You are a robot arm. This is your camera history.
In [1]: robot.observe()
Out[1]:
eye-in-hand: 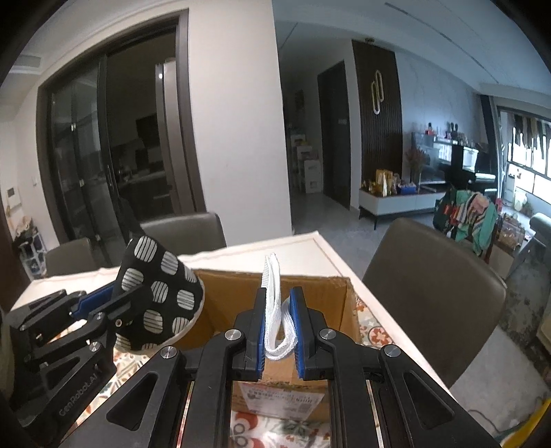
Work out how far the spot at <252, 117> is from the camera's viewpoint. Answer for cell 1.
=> Roughly 1185mm.
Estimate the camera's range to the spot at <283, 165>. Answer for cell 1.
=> Roughly 1366mm.
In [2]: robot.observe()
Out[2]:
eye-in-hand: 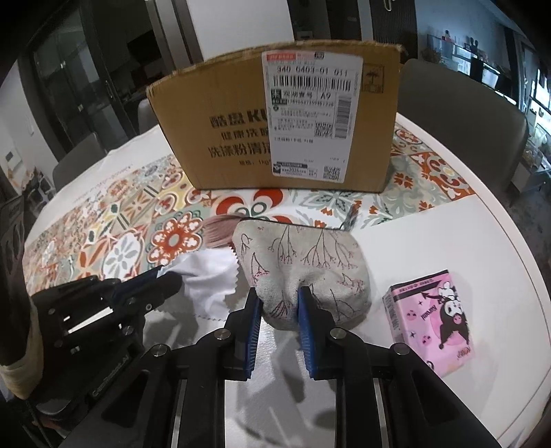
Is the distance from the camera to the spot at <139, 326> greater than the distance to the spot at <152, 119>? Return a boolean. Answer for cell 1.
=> False
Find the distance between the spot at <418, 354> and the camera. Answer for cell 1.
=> Roughly 256mm.
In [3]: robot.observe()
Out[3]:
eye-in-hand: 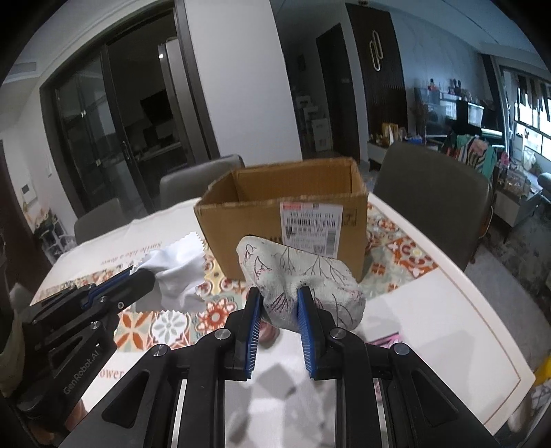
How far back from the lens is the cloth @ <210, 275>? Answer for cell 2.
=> Roughly 146mm.
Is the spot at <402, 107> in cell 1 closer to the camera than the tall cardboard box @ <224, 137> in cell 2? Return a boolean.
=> False
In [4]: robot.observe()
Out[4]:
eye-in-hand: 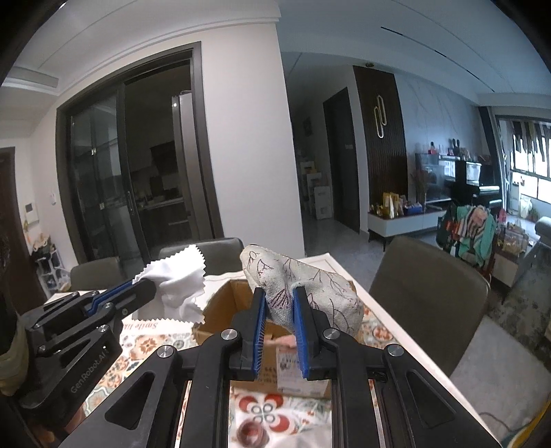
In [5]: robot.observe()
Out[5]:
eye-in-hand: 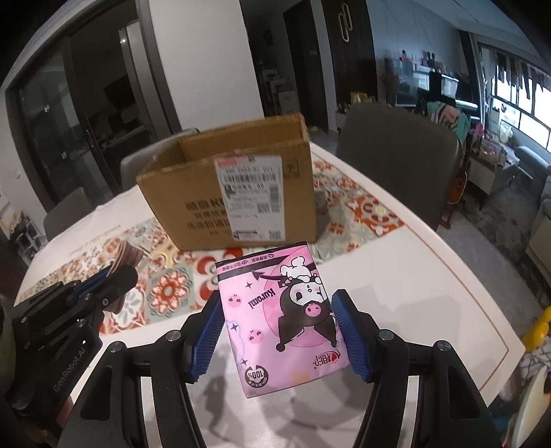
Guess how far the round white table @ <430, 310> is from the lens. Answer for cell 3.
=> Roughly 232mm.
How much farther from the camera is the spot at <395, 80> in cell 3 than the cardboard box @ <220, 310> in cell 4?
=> 1448mm.
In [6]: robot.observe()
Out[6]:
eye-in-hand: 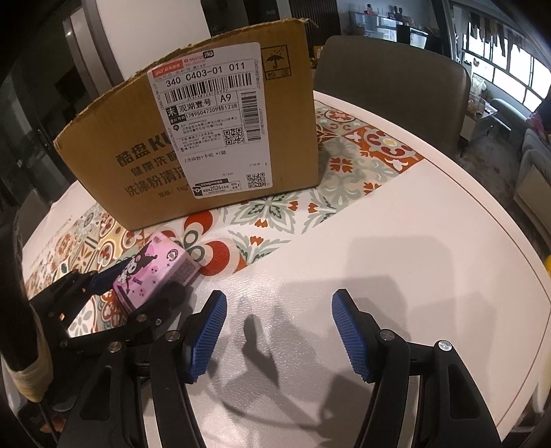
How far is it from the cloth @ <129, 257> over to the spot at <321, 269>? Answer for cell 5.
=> Roughly 218mm.
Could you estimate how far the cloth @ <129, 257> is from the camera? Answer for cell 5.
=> Roughly 132mm.
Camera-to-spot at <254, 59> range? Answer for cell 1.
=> Roughly 1002mm.
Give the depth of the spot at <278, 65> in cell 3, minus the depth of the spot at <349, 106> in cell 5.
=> -913mm.
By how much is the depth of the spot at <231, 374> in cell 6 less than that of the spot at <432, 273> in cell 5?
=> 106mm.
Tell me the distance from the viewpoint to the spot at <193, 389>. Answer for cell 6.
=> Roughly 115mm.
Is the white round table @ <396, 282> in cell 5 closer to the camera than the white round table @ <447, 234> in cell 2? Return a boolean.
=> False
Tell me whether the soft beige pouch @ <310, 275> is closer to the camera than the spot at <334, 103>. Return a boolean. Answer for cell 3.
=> True
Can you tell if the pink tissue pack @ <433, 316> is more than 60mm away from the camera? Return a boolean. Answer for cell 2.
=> True
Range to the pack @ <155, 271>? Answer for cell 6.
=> Roughly 136mm.
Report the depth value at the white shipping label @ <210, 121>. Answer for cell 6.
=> Roughly 126mm.
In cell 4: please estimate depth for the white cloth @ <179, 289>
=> Roughly 151mm.
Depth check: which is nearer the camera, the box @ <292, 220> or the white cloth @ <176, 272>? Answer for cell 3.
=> The white cloth.
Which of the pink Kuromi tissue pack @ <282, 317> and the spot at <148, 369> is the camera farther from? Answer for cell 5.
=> The pink Kuromi tissue pack @ <282, 317>.
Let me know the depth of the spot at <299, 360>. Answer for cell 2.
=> Roughly 128mm.
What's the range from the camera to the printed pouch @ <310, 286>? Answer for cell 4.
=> Roughly 126mm.
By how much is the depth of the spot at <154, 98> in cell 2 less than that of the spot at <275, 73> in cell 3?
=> 983mm.
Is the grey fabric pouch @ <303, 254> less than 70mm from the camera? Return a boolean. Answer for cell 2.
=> False
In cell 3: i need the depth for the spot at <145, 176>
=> Roughly 2985mm.
